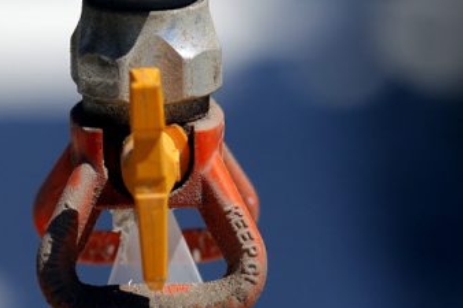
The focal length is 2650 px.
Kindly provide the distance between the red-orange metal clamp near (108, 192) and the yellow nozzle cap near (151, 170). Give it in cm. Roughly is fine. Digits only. 3
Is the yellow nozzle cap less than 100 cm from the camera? yes
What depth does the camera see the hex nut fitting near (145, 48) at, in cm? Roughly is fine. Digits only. 51
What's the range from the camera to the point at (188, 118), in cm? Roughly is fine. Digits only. 53
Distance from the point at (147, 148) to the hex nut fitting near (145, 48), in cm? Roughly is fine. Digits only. 2
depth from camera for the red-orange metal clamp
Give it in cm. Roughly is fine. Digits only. 54
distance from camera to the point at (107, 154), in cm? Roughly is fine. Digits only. 53
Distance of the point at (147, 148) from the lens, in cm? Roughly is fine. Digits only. 50
